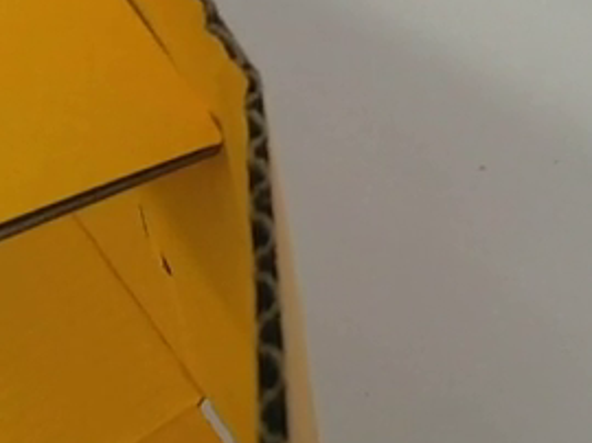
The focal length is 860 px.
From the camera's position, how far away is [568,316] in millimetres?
280

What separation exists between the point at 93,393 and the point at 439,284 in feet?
0.381

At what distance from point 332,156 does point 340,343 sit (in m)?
0.073

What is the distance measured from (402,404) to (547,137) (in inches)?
4.78

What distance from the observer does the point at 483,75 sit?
0.335m

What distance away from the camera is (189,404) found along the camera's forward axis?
24.5 centimetres

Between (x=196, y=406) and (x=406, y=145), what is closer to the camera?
(x=196, y=406)

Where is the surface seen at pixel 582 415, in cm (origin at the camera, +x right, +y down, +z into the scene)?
(8.8, 5.9, 26.3)

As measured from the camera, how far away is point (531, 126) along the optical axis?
0.322 metres

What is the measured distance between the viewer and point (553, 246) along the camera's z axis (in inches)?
11.60

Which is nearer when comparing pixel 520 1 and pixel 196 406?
pixel 196 406

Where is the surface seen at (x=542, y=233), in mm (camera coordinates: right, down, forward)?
(86, 4, 297)

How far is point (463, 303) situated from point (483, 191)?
46mm

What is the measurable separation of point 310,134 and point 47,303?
11.5 cm

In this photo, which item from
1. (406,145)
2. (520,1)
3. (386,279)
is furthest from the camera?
(520,1)

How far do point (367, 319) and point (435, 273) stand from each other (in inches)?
1.16

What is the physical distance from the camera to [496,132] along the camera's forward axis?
32.0 centimetres

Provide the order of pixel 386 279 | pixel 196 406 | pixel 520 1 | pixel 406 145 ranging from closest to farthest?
1. pixel 196 406
2. pixel 386 279
3. pixel 406 145
4. pixel 520 1

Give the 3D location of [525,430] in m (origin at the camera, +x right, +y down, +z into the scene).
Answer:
(0.069, 0.063, 0.260)

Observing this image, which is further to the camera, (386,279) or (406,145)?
(406,145)

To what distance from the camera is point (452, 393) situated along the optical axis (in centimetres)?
26.5

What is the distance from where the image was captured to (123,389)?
0.805 feet

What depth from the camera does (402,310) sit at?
280 mm
